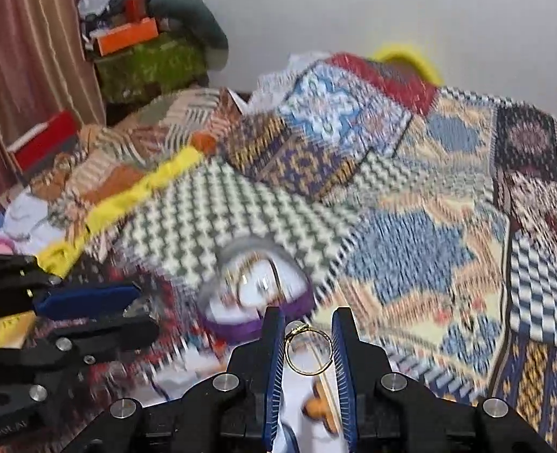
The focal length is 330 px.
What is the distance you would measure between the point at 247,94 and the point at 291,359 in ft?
2.919

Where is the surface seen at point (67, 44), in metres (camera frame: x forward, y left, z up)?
(1.310, 1.132, 0.962)

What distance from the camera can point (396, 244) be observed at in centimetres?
32.8

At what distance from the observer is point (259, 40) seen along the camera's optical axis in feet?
4.761

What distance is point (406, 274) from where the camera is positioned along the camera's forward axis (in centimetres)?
29.9

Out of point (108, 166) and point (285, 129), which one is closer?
point (285, 129)

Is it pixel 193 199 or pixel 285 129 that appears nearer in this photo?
pixel 193 199

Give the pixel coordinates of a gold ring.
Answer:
[308, 350]

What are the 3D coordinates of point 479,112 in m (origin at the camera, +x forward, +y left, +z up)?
(0.604, -0.435, 0.255)

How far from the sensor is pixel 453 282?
0.860 ft

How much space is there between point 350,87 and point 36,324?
2.045 feet

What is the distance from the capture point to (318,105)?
0.551m

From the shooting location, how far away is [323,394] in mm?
201

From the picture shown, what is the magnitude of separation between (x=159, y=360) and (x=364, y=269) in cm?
20.9

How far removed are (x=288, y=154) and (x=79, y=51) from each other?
1605 millimetres

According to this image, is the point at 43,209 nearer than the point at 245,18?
Yes

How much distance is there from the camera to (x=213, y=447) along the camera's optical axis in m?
0.058

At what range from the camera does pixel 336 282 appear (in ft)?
1.014
